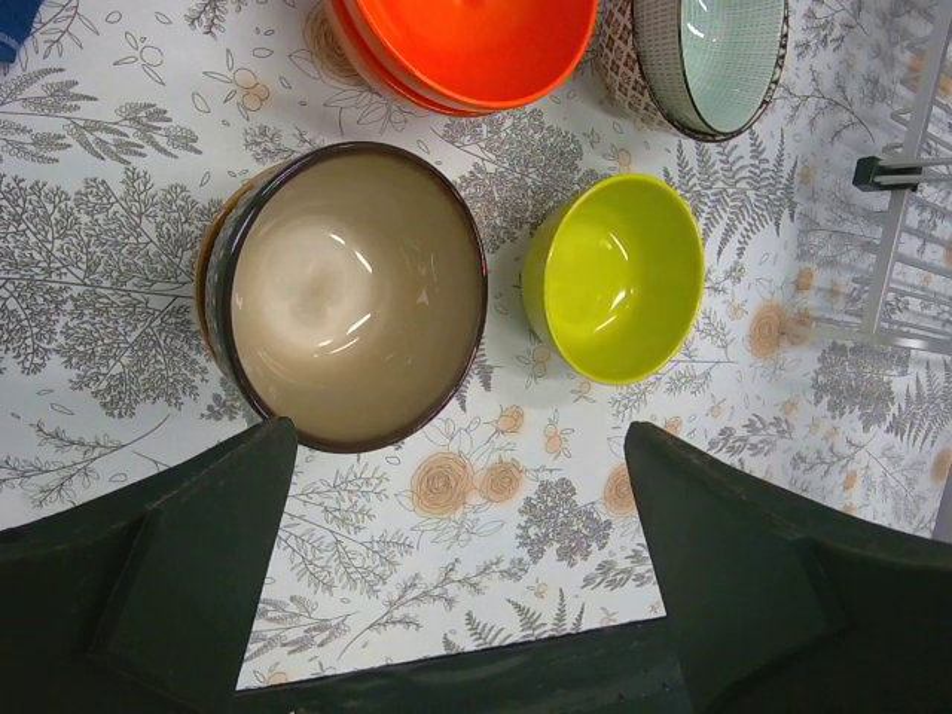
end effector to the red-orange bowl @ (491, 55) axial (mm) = 175
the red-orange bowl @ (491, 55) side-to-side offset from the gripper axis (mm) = right by 12
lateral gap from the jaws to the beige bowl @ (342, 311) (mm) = left by 54
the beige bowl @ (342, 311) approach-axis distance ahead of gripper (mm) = 105
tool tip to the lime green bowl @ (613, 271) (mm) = 243
